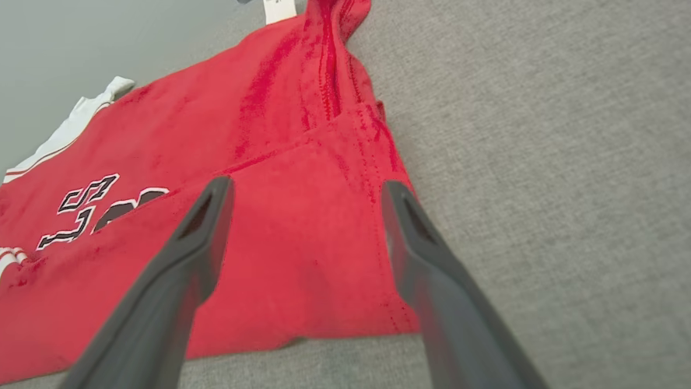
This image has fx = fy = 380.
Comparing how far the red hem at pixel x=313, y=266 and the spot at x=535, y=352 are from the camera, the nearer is the spot at x=535, y=352.
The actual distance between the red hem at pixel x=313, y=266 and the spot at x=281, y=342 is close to 3 cm.
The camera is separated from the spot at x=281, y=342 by 16 cm.
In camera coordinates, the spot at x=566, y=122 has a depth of 15 cm.
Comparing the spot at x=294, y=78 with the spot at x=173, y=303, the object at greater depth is the spot at x=294, y=78.
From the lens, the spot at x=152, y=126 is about 26 cm away.
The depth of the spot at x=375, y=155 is 17 cm.
